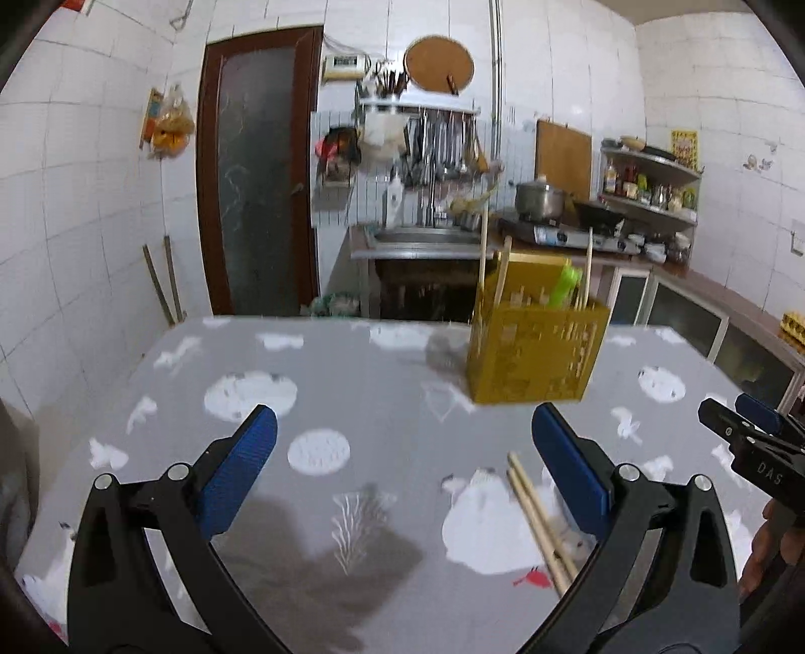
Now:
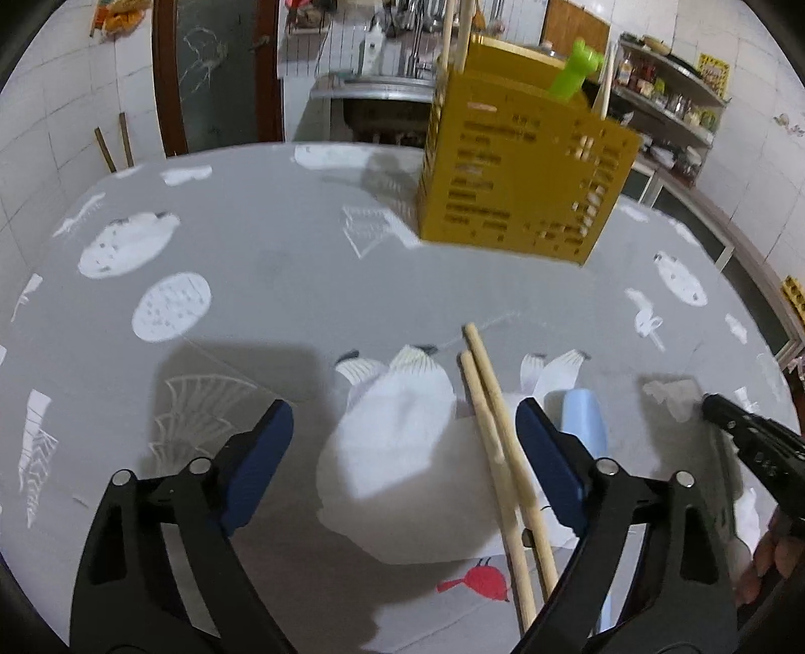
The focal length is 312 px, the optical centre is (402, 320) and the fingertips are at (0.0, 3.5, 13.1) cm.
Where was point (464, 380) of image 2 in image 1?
[511, 483]
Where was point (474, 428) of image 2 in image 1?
[520, 507]
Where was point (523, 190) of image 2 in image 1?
[536, 366]
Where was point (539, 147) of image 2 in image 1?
[544, 338]
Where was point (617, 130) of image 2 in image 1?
[591, 313]
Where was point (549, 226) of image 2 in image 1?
[554, 382]
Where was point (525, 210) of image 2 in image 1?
[538, 376]
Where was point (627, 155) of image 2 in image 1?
[601, 322]
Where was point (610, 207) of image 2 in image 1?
[596, 351]
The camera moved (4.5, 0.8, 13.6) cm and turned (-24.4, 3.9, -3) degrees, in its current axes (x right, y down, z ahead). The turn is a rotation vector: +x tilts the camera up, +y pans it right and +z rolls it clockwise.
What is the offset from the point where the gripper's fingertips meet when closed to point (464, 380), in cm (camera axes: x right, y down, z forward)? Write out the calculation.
In image 1: (511, 483)
Lens distortion: too large to triangulate
Depth by eye ≈ 15.4 cm
Right of the camera = (x − centre x) × depth / focal length = (464 − 402) × 15.4 / 312 = 3.1 cm
Down from the camera = (y − centre y) × depth / focal length = (380 − 320) × 15.4 / 312 = 3.0 cm
Offset = (right, down, depth) − fingertips = (3.1, 3.0, 15.4) − (0.0, 3.5, 13.1) = (3.1, -0.5, 2.3) cm
Between the fingers? no
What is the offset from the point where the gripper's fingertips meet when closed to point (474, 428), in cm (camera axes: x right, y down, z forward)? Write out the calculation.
In image 1: (520, 507)
Lens distortion: too large to triangulate
Depth by eye ≈ 13.8 cm
Right of the camera ≈ 3.4 cm
Down from the camera ≈ 5.1 cm
Offset = (right, down, depth) − fingertips = (3.4, 5.1, 13.8) − (0.0, 3.5, 13.1) = (3.4, 1.6, 0.7) cm
Between the fingers? maybe
